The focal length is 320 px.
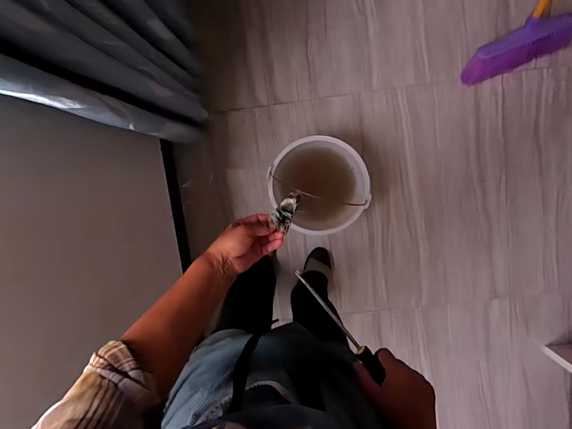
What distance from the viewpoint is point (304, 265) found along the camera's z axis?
1160 millimetres

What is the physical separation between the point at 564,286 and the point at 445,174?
564 millimetres

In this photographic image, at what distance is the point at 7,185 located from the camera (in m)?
0.517

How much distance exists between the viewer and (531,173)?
1.063 meters

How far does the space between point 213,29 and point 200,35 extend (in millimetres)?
47

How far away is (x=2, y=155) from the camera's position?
0.509 metres

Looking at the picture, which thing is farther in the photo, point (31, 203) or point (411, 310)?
point (411, 310)

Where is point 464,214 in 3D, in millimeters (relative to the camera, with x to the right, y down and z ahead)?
(612, -1, 1107)

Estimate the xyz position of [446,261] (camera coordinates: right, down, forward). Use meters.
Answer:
(0.563, 0.166, 1.133)

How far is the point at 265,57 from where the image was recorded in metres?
1.072

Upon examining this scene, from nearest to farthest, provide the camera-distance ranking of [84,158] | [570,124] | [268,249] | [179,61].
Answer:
1. [268,249]
2. [84,158]
3. [179,61]
4. [570,124]

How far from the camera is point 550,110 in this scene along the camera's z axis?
105.5 centimetres

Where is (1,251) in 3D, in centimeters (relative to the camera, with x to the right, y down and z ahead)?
(-44.2, 5.7, 50.2)

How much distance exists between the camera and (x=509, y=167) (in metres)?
1.070

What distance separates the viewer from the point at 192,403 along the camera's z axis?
1.605ft

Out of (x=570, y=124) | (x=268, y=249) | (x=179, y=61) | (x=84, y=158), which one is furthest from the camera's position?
(x=570, y=124)

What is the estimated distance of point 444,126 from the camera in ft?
3.538

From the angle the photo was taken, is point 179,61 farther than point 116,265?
Yes

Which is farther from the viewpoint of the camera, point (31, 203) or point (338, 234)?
point (338, 234)

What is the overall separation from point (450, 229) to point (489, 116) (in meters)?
0.391

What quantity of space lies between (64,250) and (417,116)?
3.465ft

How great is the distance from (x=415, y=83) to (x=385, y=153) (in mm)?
239

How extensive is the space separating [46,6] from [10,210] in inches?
12.25
